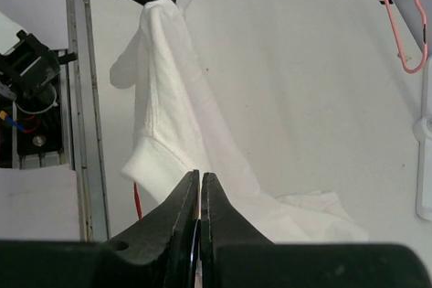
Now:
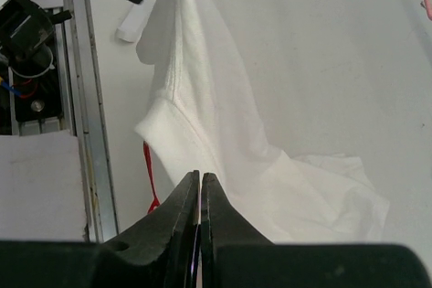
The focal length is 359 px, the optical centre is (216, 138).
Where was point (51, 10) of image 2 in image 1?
[57, 52]
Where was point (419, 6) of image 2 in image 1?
[396, 58]
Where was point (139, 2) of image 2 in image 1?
moved
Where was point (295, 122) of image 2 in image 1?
[284, 161]
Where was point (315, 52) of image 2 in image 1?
[302, 96]
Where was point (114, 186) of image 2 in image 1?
[110, 219]
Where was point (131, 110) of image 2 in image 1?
[128, 146]
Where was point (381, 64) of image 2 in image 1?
[363, 108]
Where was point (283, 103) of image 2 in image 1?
[272, 143]
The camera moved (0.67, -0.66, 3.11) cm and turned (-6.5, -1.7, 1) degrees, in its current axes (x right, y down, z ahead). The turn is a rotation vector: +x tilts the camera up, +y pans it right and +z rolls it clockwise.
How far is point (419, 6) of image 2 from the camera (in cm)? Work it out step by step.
In image 1: (396, 58)
Lens distortion: small
Corrected for the turn = (396, 58) rotated by (6.5, 1.7, -1) degrees = (414, 9)
Shift in x = 414 − 419 = -5 px, too small to triangulate
Estimated depth ≈ 70.6 cm
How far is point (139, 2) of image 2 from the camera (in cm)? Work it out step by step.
In image 1: it moved, so can't triangulate
Estimated depth ≈ 23.6 cm
